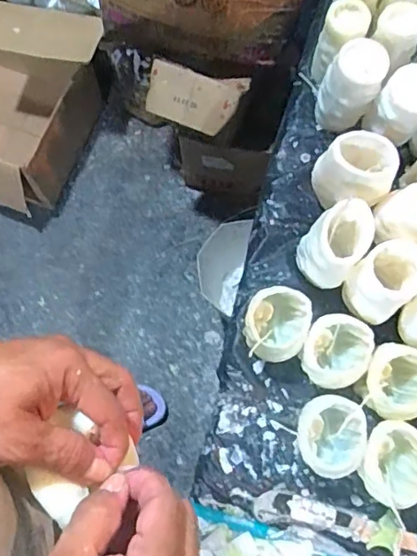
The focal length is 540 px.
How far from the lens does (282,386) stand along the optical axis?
2.031 ft

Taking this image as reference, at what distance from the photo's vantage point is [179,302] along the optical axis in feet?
4.365

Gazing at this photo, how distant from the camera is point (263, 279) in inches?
25.52

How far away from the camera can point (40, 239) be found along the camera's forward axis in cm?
137.5

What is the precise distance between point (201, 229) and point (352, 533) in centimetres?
92.2

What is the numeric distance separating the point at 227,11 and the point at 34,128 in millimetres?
782

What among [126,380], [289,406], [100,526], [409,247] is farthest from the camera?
[289,406]

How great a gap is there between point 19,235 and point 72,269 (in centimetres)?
17.3

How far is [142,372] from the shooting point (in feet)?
4.159

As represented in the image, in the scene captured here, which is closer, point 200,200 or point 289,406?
point 289,406

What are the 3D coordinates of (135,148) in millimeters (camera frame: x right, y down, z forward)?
(-199, -355, 1456)

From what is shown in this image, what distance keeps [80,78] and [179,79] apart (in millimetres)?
402

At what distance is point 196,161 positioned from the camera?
4.530 ft

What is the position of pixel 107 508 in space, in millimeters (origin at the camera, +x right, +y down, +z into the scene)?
(-55, 125, 292)

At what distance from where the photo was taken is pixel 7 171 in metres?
1.208

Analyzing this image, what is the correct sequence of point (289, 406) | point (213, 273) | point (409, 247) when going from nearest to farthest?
point (409, 247), point (289, 406), point (213, 273)

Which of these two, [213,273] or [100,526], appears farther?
[213,273]

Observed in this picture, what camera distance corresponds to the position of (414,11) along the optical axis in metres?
0.628

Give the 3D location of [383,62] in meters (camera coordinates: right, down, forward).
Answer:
(0.197, -0.242, 0.603)

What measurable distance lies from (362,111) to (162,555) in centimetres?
55.3

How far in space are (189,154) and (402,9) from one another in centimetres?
76.3

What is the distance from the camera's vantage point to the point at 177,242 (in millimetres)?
1383

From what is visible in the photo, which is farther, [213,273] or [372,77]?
[213,273]
